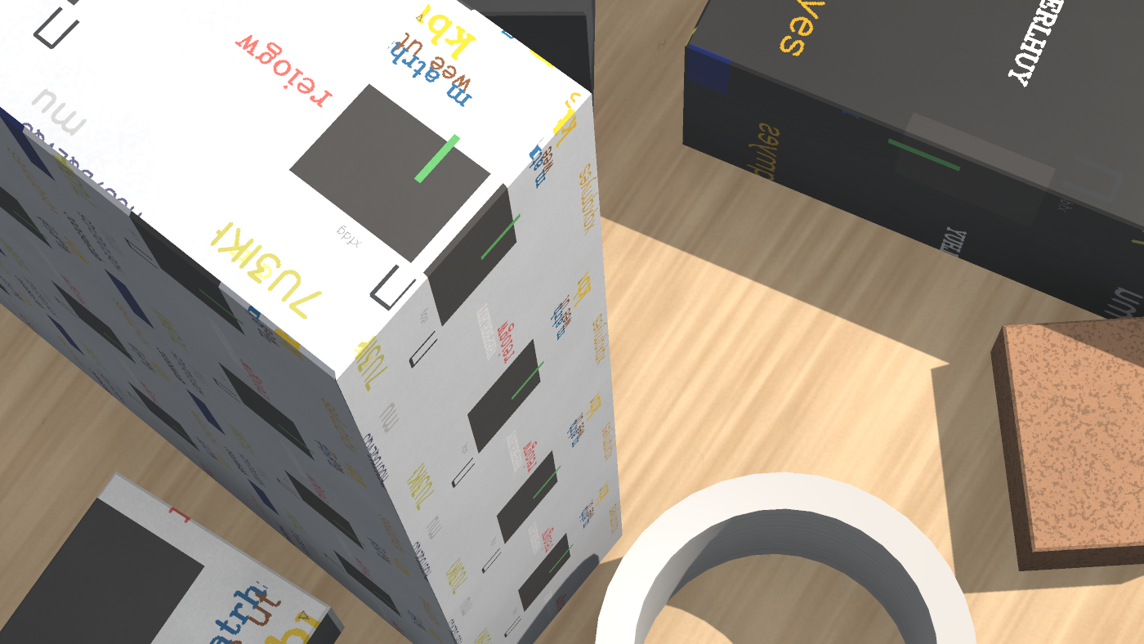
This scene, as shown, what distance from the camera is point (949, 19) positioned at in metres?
0.558

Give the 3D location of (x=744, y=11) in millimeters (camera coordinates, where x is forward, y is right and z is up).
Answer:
(561, 47, 84)

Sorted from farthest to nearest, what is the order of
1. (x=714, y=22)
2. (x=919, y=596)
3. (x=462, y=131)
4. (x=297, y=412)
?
(x=714, y=22) > (x=919, y=596) > (x=297, y=412) > (x=462, y=131)

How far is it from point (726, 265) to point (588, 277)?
225 millimetres

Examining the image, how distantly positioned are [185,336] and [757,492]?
19.5 centimetres

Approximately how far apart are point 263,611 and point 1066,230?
0.778 ft

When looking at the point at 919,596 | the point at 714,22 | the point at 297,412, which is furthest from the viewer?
the point at 714,22

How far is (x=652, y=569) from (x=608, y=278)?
0.110 m

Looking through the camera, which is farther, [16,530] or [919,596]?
[16,530]

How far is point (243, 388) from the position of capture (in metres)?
0.385

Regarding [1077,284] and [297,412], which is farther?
[1077,284]

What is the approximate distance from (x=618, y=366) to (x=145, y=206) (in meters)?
0.292

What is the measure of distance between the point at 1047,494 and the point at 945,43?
12.4cm

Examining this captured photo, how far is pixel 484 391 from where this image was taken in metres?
0.373

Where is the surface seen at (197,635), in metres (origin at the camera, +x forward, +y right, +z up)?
(0.544, -0.099, -0.083)

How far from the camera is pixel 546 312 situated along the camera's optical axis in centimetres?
37.5

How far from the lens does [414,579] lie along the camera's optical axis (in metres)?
0.442

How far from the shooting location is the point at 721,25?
1.837ft

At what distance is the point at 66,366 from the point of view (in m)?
0.601

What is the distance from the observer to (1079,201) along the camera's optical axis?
1.765 ft

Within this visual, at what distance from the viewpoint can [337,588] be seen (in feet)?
1.888

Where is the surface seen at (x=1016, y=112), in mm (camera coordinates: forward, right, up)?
(547, 118, 56)

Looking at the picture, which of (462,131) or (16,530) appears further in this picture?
(16,530)
